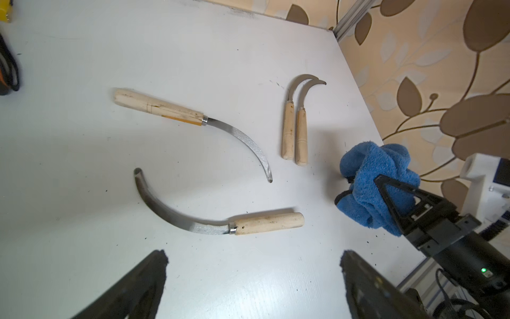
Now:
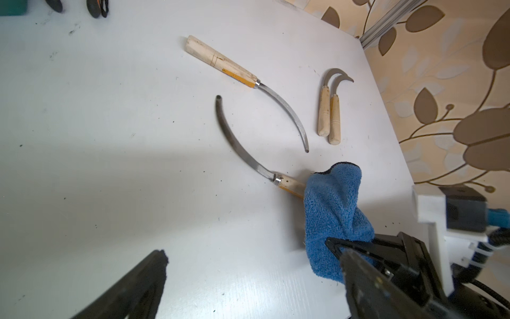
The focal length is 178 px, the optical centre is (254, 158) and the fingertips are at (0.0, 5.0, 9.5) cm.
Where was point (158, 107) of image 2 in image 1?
[86, 180]
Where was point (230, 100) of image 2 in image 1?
[174, 146]
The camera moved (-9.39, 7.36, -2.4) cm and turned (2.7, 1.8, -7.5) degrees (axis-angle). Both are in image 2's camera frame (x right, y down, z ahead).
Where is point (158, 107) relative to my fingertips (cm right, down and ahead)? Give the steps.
In image 1: (86, 180)
Lens distortion: small
Without the rotation = (86, 180) rotated by (-2.7, -1.8, 7.5) degrees = (72, 166)
Parallax in x = 72 - 158 = -86 px
Pixels from centre = 72 - 254 = -182 px
Depth = (focal length · move right - pixels from centre · move ahead) / parallax = (178 · (-9.39) - (-182) · (-2.4)) / (-86) = (-1671.42 - 436.8) / (-86) = -2108.22 / (-86) = 24.5 cm
Right of the camera ≈ -13.2 cm
Down from the camera ≈ -6.6 cm
Offset = (right, down, depth) - fingertips = (-13.2, -6.6, 24.5) - (0.0, 5.0, 9.5) = (-13.2, -11.6, 15.0) cm
Would closing now pinch that exact spot? no
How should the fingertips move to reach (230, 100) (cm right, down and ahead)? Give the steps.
In image 1: (174, 146)
Lens distortion: small
Without the rotation = (174, 146) rotated by (-2.7, -1.8, 7.5) degrees = (169, 143)
Parallax in x = 169 - 230 = -61 px
Pixels from centre = 169 - 254 = -85 px
Depth = (focal length · move right - pixels from centre · move ahead) / parallax = (178 · (-9.39) - (-85) · (-2.4)) / (-61) = (-1671.42 - 204) / (-61) = -1875.42 / (-61) = 30.7 cm
Right of the camera ≈ -4.1 cm
Down from the camera ≈ -9.3 cm
Offset = (right, down, depth) - fingertips = (-4.1, -9.3, 30.7) - (0.0, 5.0, 9.5) = (-4.1, -14.3, 21.2) cm
Would closing now pinch that exact spot? no
